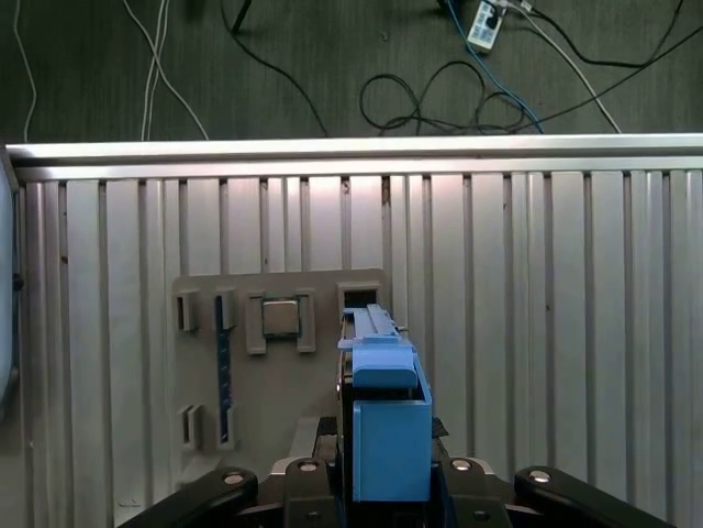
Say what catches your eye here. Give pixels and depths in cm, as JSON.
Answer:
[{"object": "power strip", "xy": [483, 22], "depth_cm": 124.0}, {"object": "dark floor", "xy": [330, 67], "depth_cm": 126.2}]

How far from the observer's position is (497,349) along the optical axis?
0.43m

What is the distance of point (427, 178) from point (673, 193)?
246 millimetres

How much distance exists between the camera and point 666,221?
433 mm

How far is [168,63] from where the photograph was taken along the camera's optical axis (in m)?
1.26

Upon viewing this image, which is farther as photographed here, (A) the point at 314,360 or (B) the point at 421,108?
(B) the point at 421,108

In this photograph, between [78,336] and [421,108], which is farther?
[421,108]

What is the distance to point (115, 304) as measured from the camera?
42.8 centimetres

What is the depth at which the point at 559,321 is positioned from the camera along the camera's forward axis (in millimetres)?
430

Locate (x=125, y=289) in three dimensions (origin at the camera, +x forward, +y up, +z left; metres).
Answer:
(0.428, -0.021, 0.220)

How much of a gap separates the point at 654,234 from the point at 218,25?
4.176ft

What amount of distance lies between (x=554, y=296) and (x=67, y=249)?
48.8cm

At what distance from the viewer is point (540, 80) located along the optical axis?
4.163ft

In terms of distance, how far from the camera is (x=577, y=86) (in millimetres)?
1273

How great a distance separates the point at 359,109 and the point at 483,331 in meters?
0.99

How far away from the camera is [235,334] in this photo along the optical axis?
0.42 metres

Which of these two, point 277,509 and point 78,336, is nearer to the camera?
point 277,509

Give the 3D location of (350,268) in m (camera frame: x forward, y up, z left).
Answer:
(0.429, 0.000, -0.002)
